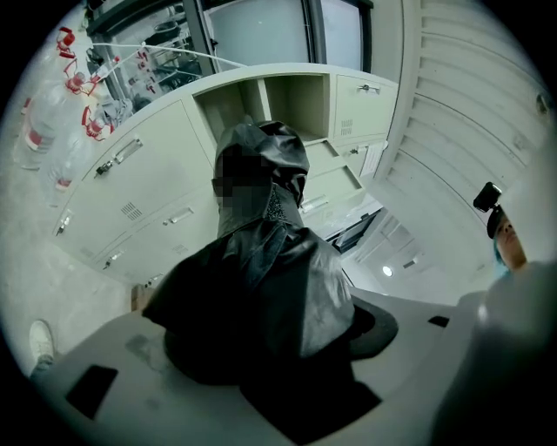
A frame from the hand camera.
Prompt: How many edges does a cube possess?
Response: A cube possesses twelve edges.

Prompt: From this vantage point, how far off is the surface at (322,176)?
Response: 42.1 cm

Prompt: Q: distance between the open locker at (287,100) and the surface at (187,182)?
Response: 65.3 cm

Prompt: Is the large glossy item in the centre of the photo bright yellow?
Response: No, it is black.

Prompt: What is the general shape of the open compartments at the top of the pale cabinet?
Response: The compartments are roughly rectangular.

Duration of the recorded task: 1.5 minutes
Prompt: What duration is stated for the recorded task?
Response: 1.5 minutes

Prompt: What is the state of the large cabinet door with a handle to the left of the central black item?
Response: The cabinet door is shut.

